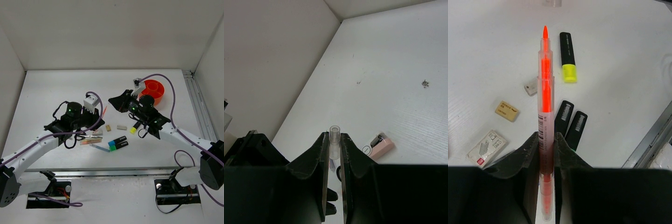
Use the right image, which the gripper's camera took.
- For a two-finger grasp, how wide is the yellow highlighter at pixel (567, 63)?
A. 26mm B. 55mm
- A
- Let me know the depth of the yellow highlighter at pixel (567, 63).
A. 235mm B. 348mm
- B
